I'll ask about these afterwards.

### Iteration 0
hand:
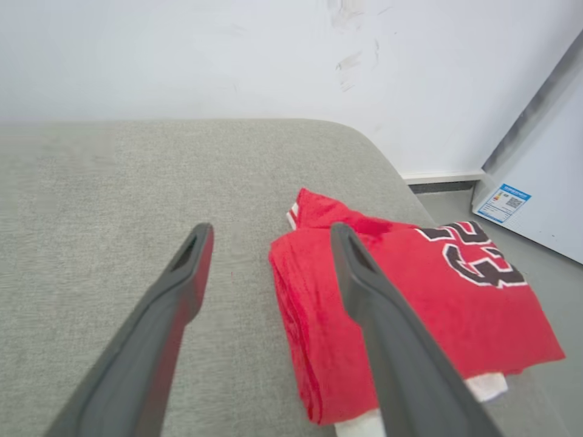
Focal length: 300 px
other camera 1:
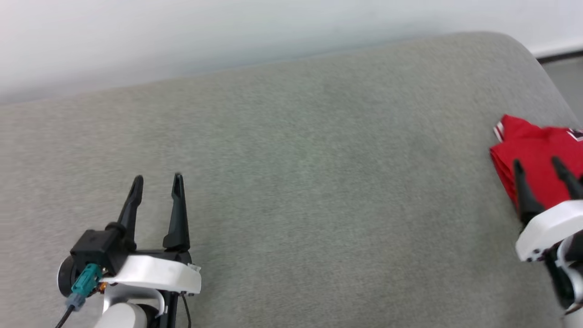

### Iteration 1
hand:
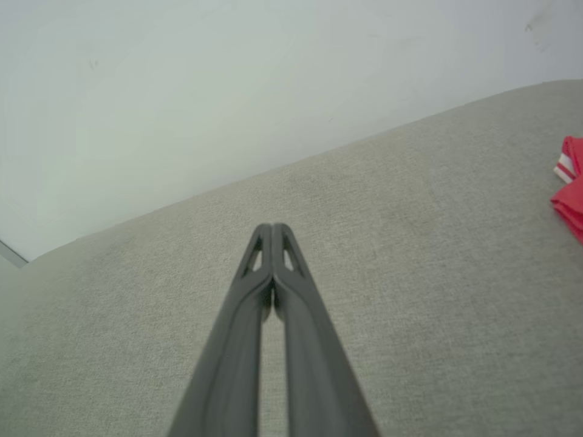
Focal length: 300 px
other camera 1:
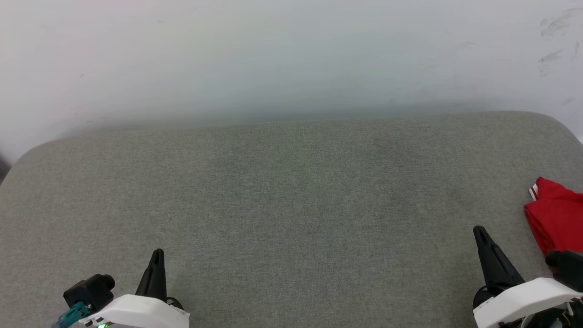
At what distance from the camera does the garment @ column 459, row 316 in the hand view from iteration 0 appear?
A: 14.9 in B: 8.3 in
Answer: B
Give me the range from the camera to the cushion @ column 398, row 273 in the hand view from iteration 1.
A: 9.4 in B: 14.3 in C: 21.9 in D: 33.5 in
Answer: A
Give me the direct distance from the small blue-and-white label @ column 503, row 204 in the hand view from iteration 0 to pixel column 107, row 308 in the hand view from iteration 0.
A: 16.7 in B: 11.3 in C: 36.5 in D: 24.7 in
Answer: C
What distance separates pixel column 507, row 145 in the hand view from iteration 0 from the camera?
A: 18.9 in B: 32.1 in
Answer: B
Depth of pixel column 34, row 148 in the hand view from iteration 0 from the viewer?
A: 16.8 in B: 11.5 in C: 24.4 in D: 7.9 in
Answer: B
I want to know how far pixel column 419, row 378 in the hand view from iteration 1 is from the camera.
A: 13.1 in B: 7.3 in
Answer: B
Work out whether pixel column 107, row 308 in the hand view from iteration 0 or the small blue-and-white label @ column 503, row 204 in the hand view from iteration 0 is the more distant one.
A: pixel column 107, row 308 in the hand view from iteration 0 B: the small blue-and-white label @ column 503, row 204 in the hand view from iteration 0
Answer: B
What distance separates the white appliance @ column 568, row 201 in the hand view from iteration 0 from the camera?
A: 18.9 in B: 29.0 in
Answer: B
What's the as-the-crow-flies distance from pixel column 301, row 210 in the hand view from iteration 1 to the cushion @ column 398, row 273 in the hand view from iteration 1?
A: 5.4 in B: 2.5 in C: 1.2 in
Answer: A
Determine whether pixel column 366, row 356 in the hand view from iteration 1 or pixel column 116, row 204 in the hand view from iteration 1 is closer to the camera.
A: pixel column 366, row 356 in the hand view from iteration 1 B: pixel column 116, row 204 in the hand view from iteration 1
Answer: A
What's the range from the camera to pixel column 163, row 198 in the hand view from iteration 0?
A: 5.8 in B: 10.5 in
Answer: B
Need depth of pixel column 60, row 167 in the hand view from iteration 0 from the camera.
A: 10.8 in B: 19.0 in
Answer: A
